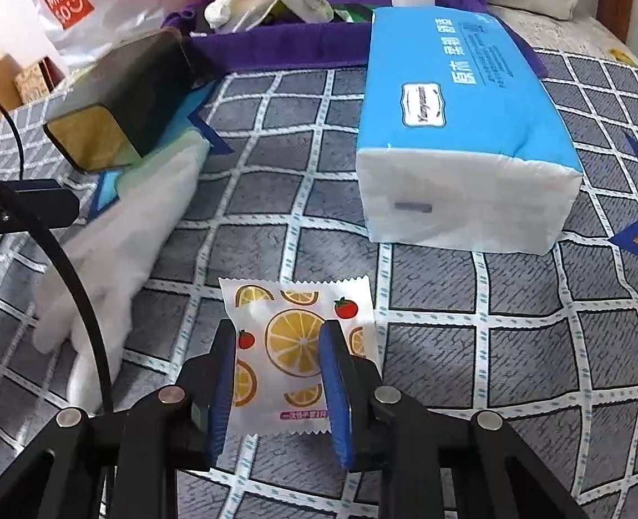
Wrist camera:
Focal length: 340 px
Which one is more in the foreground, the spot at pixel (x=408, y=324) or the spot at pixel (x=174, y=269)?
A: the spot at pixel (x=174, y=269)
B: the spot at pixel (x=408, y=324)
B: the spot at pixel (x=408, y=324)
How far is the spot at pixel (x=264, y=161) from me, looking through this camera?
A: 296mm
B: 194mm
B: 194mm
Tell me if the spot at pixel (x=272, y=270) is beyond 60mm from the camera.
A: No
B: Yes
B: Yes
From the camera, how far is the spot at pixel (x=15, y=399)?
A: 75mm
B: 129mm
B: 129mm
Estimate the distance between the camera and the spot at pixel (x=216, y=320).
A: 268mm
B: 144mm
B: 144mm
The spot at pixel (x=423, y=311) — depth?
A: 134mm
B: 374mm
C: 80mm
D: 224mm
A: 134mm
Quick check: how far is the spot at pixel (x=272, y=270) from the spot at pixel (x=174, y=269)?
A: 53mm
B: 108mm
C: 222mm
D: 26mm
A: 53mm
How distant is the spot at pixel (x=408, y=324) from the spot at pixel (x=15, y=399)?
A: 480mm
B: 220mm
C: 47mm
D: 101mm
B: 220mm
